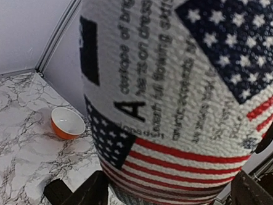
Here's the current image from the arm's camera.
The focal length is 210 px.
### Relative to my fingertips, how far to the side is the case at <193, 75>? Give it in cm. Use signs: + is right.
0.7

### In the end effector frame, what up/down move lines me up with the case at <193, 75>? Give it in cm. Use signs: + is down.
-6.1

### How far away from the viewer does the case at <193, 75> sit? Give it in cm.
6.0

